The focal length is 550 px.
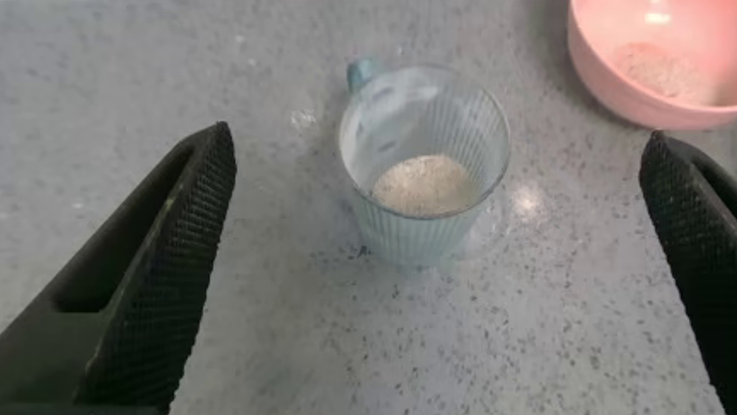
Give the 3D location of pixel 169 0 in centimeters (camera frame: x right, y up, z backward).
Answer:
(-16.0, 16.7, -43.9)

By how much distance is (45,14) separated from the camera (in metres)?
0.44

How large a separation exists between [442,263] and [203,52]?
241 millimetres

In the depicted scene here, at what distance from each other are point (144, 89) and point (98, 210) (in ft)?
0.32

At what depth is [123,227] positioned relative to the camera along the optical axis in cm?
9.0

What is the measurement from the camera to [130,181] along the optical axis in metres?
0.38

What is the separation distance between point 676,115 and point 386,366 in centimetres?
22.5

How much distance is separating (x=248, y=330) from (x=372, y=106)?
0.15 m

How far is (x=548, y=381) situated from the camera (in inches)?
12.60

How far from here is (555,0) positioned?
42.3cm

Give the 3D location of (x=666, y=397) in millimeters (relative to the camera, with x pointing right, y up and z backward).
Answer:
(170, -108, -314)

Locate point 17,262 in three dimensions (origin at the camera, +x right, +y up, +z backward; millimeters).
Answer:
(-222, -34, -359)

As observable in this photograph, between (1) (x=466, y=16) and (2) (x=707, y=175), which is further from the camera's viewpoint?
(1) (x=466, y=16)

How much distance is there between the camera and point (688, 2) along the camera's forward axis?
36.9 centimetres

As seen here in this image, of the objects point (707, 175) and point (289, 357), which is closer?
point (707, 175)

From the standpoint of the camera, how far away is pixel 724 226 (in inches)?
3.54

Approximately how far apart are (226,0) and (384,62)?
5.58 inches

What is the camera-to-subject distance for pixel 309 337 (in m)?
0.34

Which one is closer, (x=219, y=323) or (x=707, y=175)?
(x=707, y=175)

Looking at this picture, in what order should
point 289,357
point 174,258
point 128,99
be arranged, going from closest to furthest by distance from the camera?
1. point 174,258
2. point 289,357
3. point 128,99

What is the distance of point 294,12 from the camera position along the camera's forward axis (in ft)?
1.41

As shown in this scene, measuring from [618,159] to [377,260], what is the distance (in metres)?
0.18

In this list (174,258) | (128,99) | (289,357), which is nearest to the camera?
(174,258)
